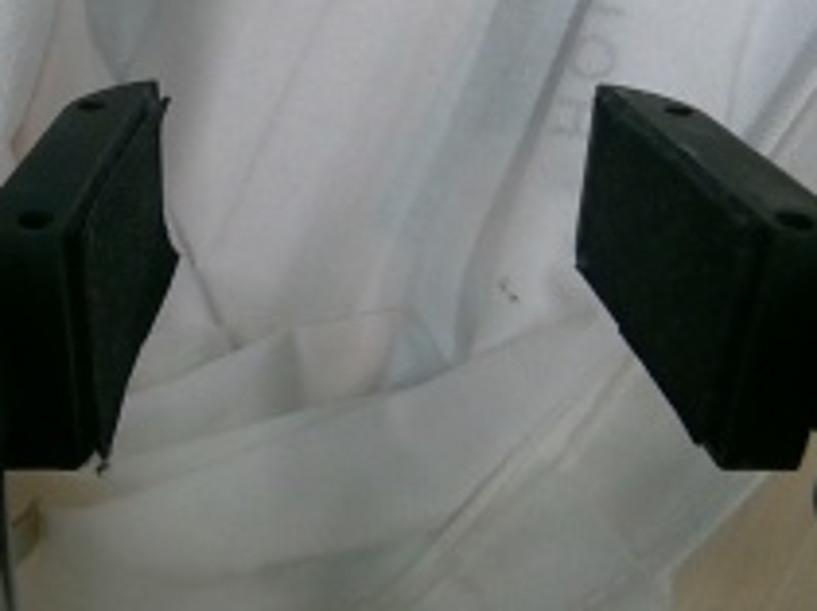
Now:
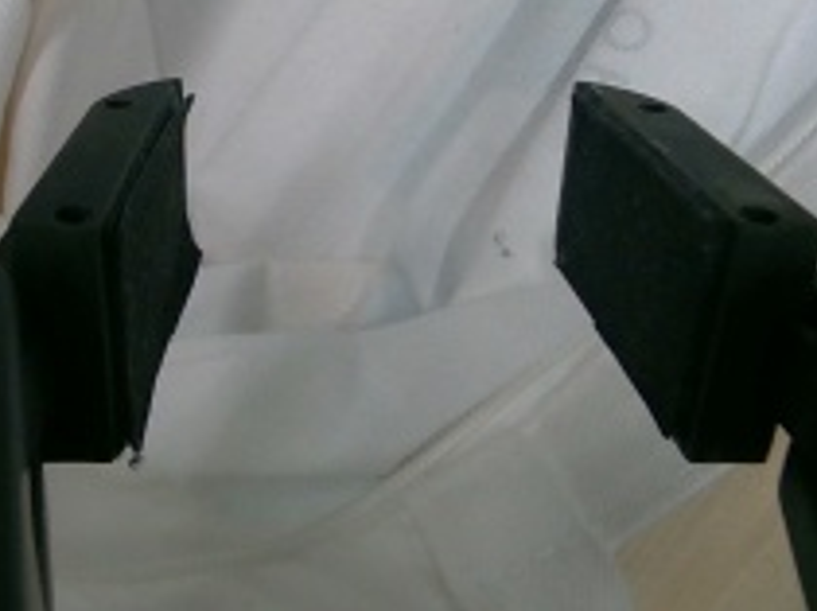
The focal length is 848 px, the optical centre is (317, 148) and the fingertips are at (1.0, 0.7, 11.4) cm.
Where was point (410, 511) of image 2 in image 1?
[465, 566]
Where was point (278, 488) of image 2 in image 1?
[340, 561]
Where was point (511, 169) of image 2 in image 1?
[506, 211]
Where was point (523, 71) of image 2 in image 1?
[499, 110]
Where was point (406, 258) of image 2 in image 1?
[422, 308]
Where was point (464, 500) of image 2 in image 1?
[515, 547]
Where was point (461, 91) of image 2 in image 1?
[445, 133]
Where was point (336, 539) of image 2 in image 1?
[399, 602]
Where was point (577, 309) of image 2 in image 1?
[598, 332]
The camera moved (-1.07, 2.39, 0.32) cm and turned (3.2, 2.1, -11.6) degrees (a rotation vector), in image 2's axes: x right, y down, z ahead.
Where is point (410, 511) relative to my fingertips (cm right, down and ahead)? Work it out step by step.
Same point in image 1: (465, 566)
Lens distortion: small
With the camera's turn undone = (465, 566) rotated by (-3.2, -2.1, 11.6) degrees = (343, 643)
Shift in y = 643 - 511 = 132 px
Pixels from centre = 643 - 148 = 495 px
Depth = (focal length * move down - pixels from centre * move ahead) / shift = (848 * 2.39 - 495 * 0.32) / 132 = (2026.72 - 158.4) / 132 = 1868.32 / 132 = 14.2 cm
Right of the camera = (x - centre x) * depth / focal length = (410 - 317) * 14.2 / 848 = 1.6 cm
Down from the camera = (y - centre y) * depth / focal length = (511 - 148) * 14.2 / 848 = 6.1 cm
From the fingertips = (right, down, depth) - fingertips = (1.6, 6.1, 14.2) - (1.0, 0.7, 11.4) = (0.6, 5.4, 2.8) cm
Between the fingers? no
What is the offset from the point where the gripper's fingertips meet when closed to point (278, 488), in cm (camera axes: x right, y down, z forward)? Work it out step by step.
Same point in image 1: (340, 561)
Lens distortion: small
With the camera's turn undone = (340, 561) rotated by (-3.2, -2.1, 11.6) degrees = (218, 615)
Shift in y = 615 - 488 = 127 px
Pixels from centre = 615 - 148 = 467 px
Depth = (focal length * move down - pixels from centre * move ahead) / shift = (848 * 2.39 - 467 * 0.32) / 127 = (2026.72 - 149.44) / 127 = 1877.28 / 127 = 14.8 cm
Right of the camera = (x - centre x) * depth / focal length = (278 - 317) * 14.8 / 848 = -0.7 cm
Down from the camera = (y - centre y) * depth / focal length = (488 - 148) * 14.8 / 848 = 5.9 cm
From the fingertips = (right, down, depth) - fingertips = (-0.7, 5.9, 14.8) - (1.0, 0.7, 11.4) = (-1.7, 5.2, 3.4) cm
Between the fingers? no
